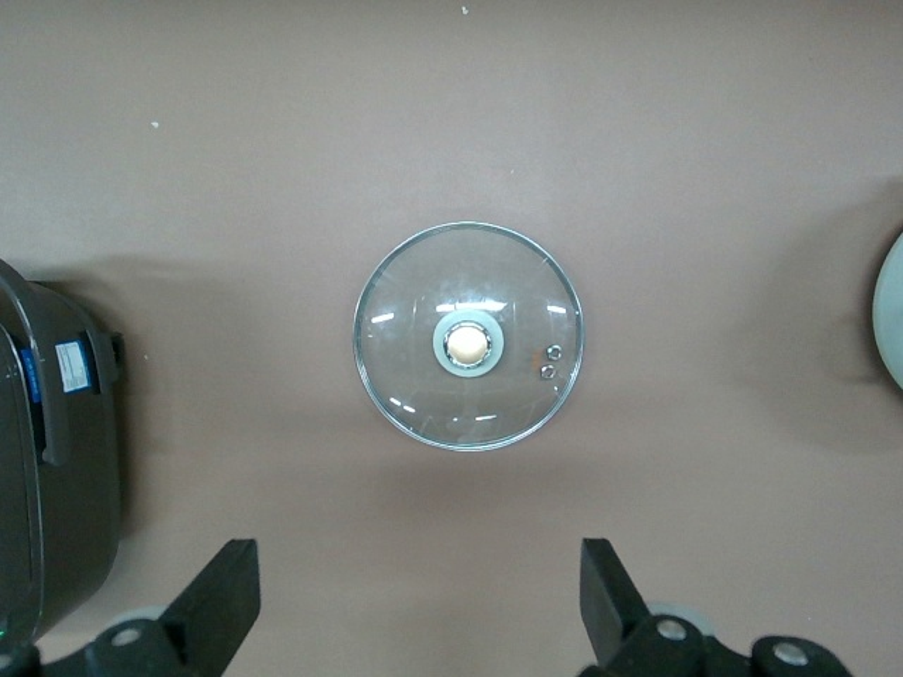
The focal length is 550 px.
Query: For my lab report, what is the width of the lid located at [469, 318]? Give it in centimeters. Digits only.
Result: 23.7
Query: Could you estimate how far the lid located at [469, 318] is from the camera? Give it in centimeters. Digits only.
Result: 54.0
